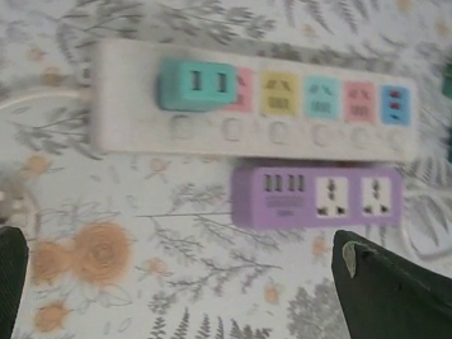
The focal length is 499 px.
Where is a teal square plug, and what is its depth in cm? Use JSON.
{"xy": [197, 84], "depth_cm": 31.2}
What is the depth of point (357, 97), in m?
0.42
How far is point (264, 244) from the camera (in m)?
0.42
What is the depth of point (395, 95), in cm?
44.3
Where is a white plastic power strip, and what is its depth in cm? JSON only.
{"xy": [279, 118], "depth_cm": 39.2}
